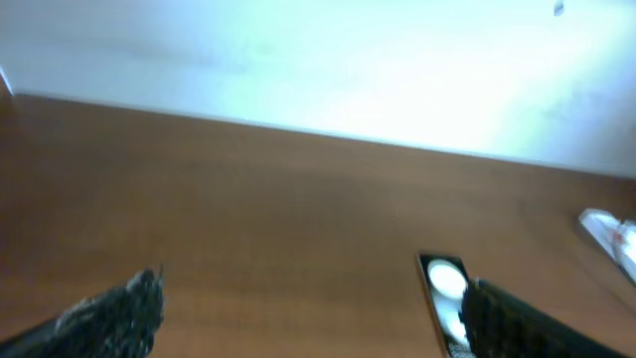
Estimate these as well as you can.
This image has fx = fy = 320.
Of the point at (487, 337) and the point at (233, 96), nearest the camera position is the point at (487, 337).
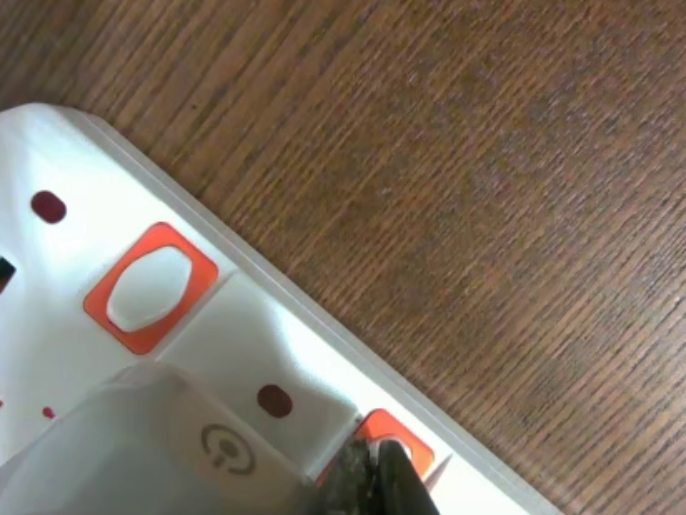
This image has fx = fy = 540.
Of the point at (398, 504) and the point at (270, 125), nearest the camera position is the point at (398, 504).
